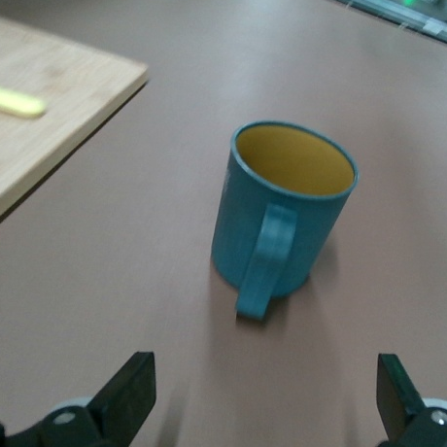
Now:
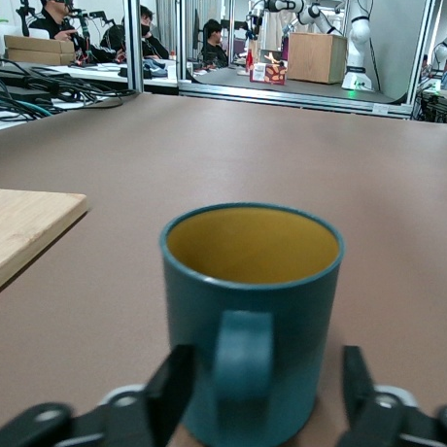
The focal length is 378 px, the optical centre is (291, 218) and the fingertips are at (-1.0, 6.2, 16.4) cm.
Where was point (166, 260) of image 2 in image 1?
[232, 155]
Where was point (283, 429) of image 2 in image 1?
[282, 287]
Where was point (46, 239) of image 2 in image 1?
[116, 103]
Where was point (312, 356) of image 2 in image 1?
[314, 248]
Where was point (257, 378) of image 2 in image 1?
[281, 251]
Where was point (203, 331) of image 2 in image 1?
[250, 212]
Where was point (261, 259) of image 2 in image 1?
[295, 171]
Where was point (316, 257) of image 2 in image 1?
[335, 181]
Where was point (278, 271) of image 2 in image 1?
[305, 184]
